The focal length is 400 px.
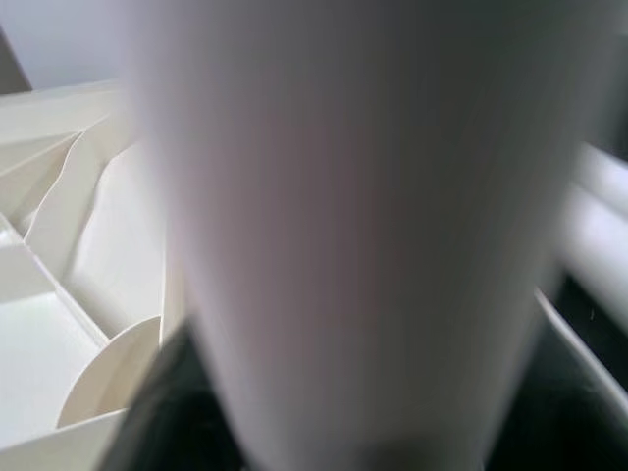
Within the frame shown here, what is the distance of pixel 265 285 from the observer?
0.060 meters

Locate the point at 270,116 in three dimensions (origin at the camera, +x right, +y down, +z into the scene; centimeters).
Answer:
(-0.5, -1.4, 4.9)

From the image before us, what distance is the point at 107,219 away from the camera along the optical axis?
0.791ft

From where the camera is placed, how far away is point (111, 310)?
0.172 meters

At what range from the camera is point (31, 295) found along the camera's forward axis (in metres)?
0.185

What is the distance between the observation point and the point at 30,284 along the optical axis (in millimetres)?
191

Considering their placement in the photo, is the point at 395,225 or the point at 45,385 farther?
the point at 45,385

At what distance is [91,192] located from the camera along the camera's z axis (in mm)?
271

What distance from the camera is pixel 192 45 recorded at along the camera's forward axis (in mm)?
68

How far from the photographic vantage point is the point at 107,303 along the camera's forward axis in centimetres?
17.6

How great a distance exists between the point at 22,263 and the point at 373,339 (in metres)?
0.211

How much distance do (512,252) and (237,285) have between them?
0.046 m

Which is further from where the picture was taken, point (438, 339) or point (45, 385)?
point (45, 385)

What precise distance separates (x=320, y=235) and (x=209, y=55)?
0.029 metres

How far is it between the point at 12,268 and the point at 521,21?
0.238 m

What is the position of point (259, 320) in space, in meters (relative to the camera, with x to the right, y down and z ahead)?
(-0.009, 0.014, 0.062)

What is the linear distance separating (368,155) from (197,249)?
1.26 inches

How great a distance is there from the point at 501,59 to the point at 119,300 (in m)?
0.179

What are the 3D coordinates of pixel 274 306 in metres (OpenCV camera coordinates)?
(-0.006, 0.012, 0.060)

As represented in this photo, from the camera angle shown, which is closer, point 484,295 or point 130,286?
point 484,295

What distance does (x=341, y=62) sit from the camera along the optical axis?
0.047 meters
